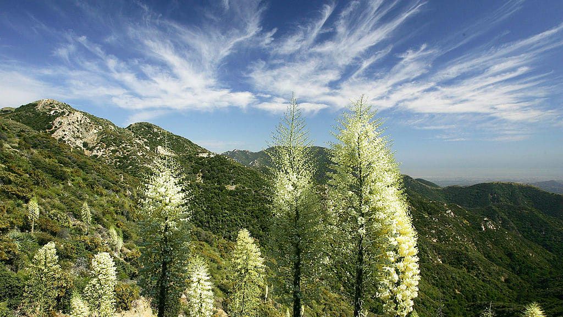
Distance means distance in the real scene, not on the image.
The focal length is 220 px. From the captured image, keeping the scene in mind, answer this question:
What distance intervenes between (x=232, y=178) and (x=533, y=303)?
4991 centimetres

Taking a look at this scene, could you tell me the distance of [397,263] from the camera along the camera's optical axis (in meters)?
7.41

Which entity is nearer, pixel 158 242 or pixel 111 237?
pixel 158 242

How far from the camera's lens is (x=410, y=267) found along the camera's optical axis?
310 inches

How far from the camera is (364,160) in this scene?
7.07 metres

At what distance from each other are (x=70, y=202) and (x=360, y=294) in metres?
22.1

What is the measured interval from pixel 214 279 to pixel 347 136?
23032mm

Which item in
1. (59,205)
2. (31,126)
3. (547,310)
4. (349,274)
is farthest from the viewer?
(31,126)

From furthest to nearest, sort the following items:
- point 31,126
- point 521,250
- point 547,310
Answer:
1. point 521,250
2. point 31,126
3. point 547,310

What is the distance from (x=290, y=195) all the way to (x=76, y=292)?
12.0m

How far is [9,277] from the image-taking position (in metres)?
10.1

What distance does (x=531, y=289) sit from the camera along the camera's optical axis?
6150 centimetres

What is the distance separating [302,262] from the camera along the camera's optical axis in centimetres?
766

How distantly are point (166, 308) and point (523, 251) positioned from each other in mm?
117059

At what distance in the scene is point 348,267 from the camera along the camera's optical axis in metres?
6.89

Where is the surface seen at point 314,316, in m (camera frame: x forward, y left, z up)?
(26.78, -3.92, -18.87)

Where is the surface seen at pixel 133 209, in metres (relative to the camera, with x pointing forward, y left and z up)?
(24.34, 16.07, -5.54)

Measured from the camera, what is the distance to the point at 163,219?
7.33 m

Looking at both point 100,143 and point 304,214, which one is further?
point 100,143

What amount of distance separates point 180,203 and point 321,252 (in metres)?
5.12

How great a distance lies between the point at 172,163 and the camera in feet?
26.9

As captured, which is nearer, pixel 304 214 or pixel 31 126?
pixel 304 214

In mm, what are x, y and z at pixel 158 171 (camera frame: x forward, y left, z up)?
(7926, 4356, -458)
